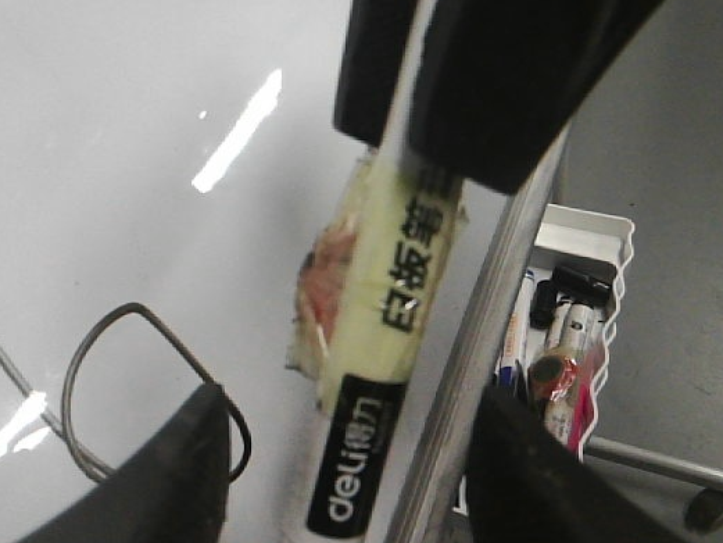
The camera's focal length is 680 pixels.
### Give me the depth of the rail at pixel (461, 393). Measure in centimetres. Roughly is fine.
25 centimetres

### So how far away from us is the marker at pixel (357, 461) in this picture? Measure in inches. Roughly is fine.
4 inches

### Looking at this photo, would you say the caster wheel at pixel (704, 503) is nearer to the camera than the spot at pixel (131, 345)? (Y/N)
N

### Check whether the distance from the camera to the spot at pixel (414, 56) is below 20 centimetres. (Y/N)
Y

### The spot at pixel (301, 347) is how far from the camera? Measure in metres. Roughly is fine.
0.13 metres

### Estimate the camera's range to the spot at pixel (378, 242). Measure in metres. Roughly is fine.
0.10 metres

